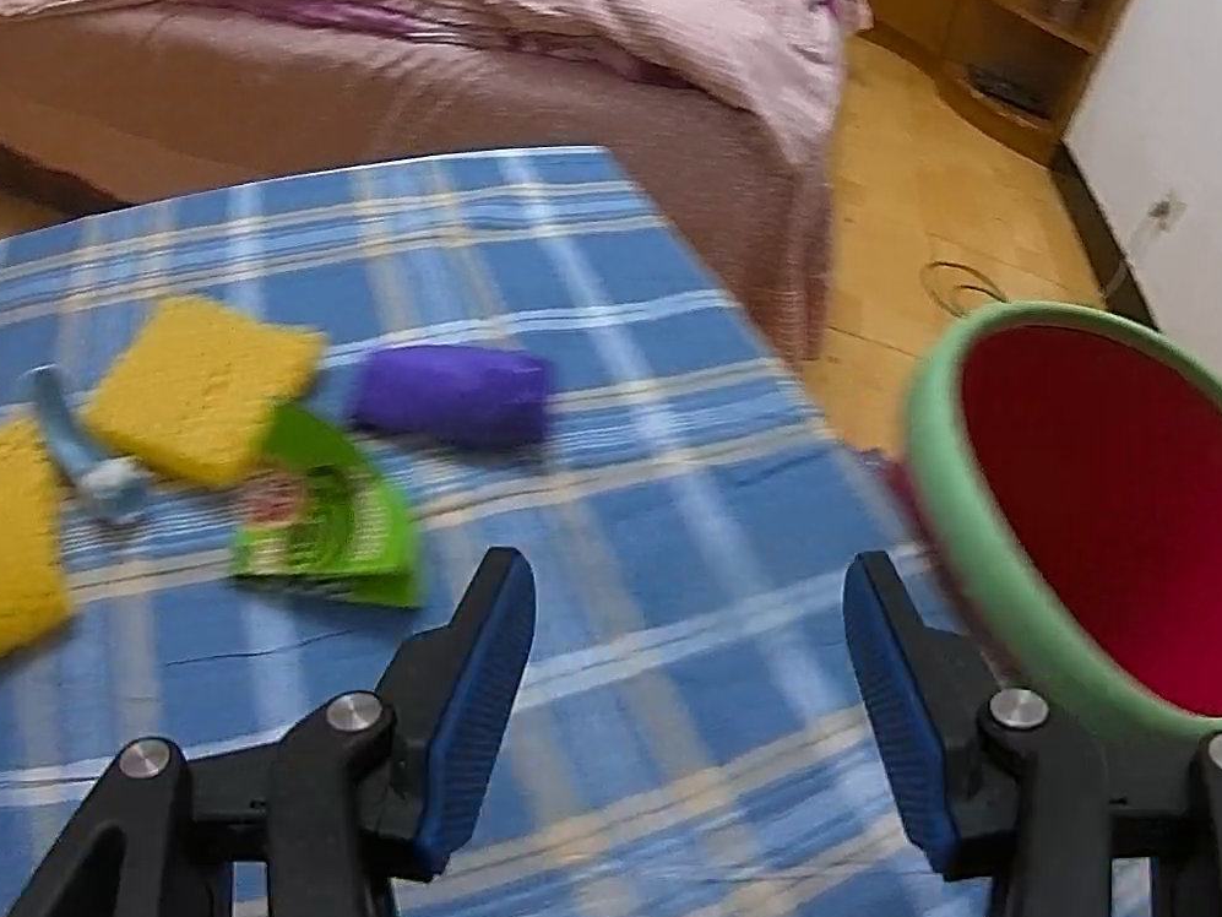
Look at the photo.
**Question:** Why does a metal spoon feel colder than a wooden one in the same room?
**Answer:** Metal conducts heat away from your hand faster than wood does.

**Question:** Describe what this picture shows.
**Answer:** A black and blue gripper is over a blue checked cloth with yellow, green and purple items on it, with a green-rimmed container to the right and a bed behind.

**Question:** 0.021 m wide hole, the purple wad @ (x=450, y=396) pass or not
Answer in JSON.
**Answer:** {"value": false}

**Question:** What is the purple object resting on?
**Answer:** A blue checked cloth

**Question:** distance from camera to the green wrapper @ (x=329, y=524)? I need it in metres. Answer in JSON.
**Answer:** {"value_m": 0.214}

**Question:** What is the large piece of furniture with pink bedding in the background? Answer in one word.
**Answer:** Bed

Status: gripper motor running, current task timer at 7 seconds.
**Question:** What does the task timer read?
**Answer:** 7 seconds

**Question:** Along the viewing direction, how far away is the checked bench @ (x=582, y=910)? I need it in metres. Answer in JSON.
**Answer:** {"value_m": 0.157}

